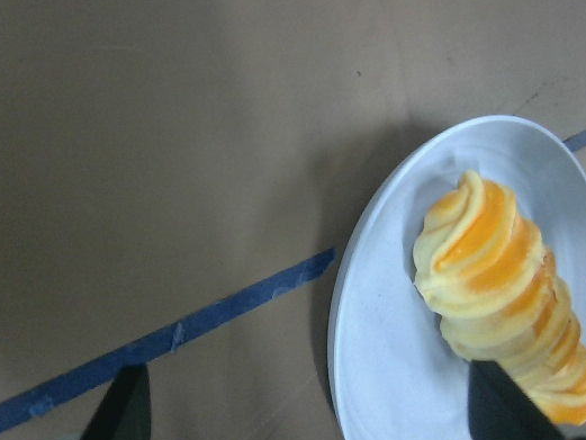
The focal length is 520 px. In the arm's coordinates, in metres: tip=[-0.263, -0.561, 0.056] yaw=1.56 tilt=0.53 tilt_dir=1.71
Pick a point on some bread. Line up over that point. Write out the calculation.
Bread: pixel (487, 275)
Spot straight below the gripper: (223, 326)
Gap right in the picture ≈ 0.105 m
Gap up in the picture ≈ 0.016 m
Picture right, in the arm's axes = (cos(yaw), sin(yaw)) = (cos(1.56), sin(1.56)) = (0.011, 1.000)
Picture up, in the arm's axes = (-sin(yaw), cos(yaw)) = (-1.000, 0.011)
Move = gap right · picture right + gap up · picture up = 0.105 · (0.011, 1.000) + 0.016 · (-1.000, 0.011) = (-0.015, 0.105) m
Target = tip + move = (-0.263, -0.561) + (-0.015, 0.105) = (-0.278, -0.456) m
Length of the move = √((-0.015)² + 0.105²) = 0.106 m
Already lined up (within 0.02 m)? 0.106 ≥ 0.02, so no
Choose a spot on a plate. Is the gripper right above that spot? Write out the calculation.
Plate: pixel (399, 383)
Spot straight below the gripper: (223, 326)
Gap right in the picture ≈ 0.093 m
Gap up in the picture ≈ -0.044 m
Picture right, in the arm's axes = (cos(yaw), sin(yaw)) = (cos(1.56), sin(1.56)) = (0.011, 1.000)
Picture up, in the arm's axes = (-sin(yaw), cos(yaw)) = (-1.000, 0.011)
Move = gap right · picture right + gap up · picture up = 0.093 · (0.011, 1.000) + (-0.044) · (-1.000, 0.011) = (0.045, 0.093) m
Target = tip + move = (-0.263, -0.561) + (0.045, 0.093) = (-0.218, -0.468) m
Length of the move = √(0.045² + 0.093²) = 0.103 m
Lined up (within 0.02 m)? 0.103 ≥ 0.02, so no
